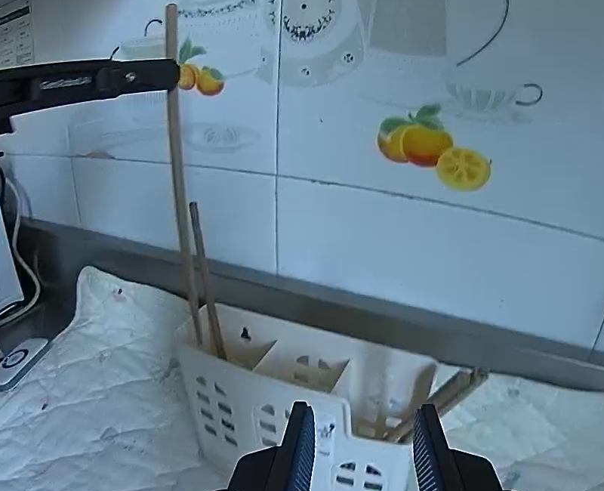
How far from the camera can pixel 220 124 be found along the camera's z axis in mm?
465

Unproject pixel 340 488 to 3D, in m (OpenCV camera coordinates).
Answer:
(0.027, 0.189, 0.328)

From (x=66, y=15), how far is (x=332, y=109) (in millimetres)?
400

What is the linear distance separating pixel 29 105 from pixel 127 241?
1.487 ft

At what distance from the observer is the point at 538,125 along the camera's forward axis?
332 millimetres

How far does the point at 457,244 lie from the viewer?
40.1cm

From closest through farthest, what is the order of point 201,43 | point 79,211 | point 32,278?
point 201,43, point 79,211, point 32,278

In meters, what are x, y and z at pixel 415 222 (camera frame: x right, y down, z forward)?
(0.102, -0.022, 0.412)

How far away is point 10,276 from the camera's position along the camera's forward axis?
0.620 m

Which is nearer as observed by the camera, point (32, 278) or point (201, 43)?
point (201, 43)

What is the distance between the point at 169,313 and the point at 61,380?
6.42 inches

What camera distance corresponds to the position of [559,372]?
372mm

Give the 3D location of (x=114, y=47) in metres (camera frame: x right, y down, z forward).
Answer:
(-0.227, -0.238, 0.489)

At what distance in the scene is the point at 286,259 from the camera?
491 millimetres

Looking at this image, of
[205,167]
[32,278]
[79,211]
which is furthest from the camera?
[32,278]

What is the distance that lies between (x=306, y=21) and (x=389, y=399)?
0.332 m

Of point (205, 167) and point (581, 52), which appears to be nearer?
point (581, 52)

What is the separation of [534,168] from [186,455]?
0.408 meters

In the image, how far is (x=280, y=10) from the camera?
0.392 meters

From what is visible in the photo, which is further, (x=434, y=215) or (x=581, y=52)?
(x=434, y=215)

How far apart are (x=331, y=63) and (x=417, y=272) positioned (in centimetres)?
21.0

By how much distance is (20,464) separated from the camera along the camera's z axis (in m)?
0.376

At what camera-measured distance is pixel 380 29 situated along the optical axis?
361 millimetres
